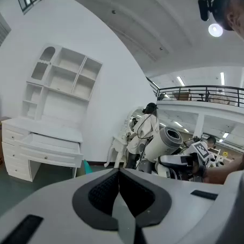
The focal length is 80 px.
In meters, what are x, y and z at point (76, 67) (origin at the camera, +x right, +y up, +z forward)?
(-0.764, 0.955, 1.149)

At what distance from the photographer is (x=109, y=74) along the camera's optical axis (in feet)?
4.835

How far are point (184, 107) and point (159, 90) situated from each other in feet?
6.215

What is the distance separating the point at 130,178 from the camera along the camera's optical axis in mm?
78

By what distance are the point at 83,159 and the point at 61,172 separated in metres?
0.500

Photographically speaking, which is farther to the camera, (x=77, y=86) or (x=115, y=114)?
(x=115, y=114)

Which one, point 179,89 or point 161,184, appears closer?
point 161,184

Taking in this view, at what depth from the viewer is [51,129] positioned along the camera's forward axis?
81.2 centimetres

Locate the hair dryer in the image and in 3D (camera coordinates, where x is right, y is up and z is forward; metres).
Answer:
(166, 140), at (0.114, -0.047, 0.188)

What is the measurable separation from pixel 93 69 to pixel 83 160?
1774 millimetres

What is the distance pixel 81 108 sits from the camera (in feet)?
4.274

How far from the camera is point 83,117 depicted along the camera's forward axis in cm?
134.0

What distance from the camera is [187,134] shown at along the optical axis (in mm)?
5648

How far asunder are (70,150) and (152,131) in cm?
114.8

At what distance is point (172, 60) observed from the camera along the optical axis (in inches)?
162.72

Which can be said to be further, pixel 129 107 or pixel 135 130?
pixel 129 107

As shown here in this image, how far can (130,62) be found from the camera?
5.513 feet

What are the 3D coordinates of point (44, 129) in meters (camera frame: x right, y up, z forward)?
(-0.891, -0.074, 0.706)
